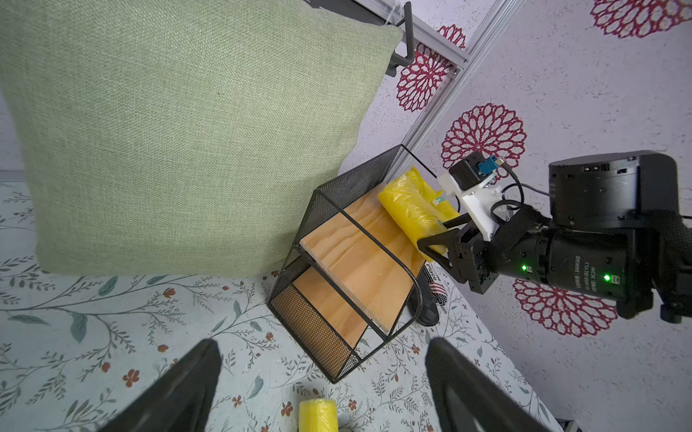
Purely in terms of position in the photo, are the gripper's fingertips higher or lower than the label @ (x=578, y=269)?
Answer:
lower
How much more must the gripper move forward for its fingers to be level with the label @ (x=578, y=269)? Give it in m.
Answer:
0.116 m
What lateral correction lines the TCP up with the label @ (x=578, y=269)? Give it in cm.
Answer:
right: 23.2 cm
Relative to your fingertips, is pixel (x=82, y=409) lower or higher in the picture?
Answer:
lower
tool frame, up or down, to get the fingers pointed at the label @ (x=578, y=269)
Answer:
down
